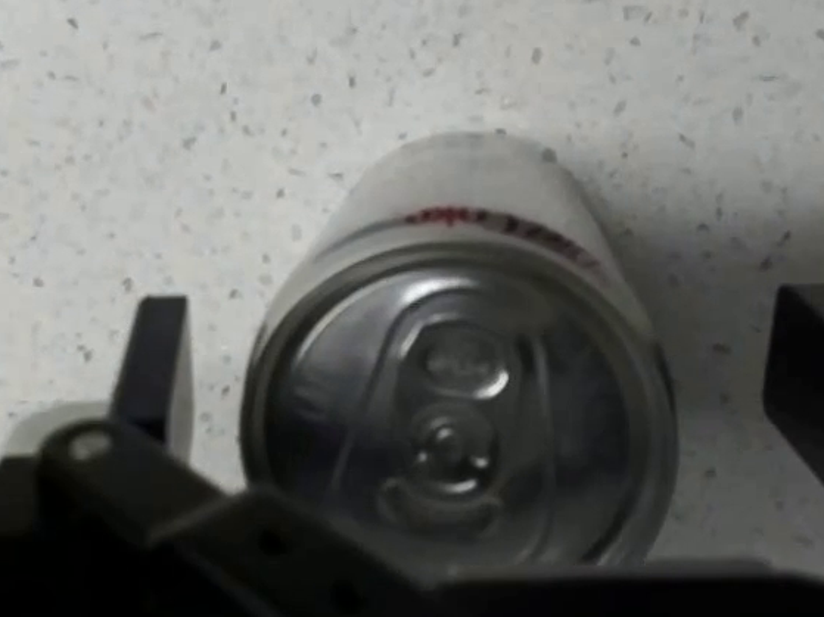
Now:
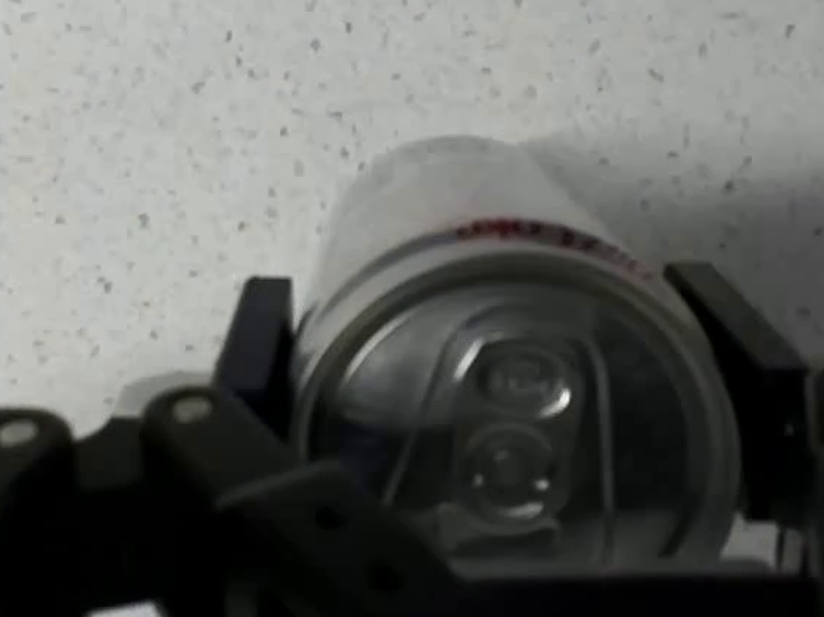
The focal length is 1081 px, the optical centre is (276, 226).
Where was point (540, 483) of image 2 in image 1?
moved
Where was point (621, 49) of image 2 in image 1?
[648, 111]
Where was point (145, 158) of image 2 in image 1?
[130, 217]
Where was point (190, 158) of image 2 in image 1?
[179, 218]
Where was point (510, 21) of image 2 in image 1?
[527, 78]
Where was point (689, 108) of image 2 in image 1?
[722, 176]
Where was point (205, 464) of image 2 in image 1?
on the gripper
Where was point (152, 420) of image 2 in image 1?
on the gripper
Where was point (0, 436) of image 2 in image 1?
on the gripper
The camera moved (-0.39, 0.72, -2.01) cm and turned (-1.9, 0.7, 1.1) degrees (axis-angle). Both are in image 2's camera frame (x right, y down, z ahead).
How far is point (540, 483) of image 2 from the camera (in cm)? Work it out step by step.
Match in image 1: it moved, so can't triangulate
Depth ≈ 13.7 cm
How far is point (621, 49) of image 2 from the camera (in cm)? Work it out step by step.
Match in image 1: (648, 111)
Lens distortion: small
Without the rotation = (648, 111) rotated by (1.9, -0.7, -1.1) degrees = (632, 68)
Disparity in y = 68 - 49 = 19 px
Pixels from centre = 68 - 226 = -158 px
Depth = (focal length * move down - pixels from centre * move ahead) / disparity = (1081 * 0.72 - (-158) * (-2.01)) / 19 = (778.32 - 317.58) / 19 = 460.74 / 19 = 24.2 cm
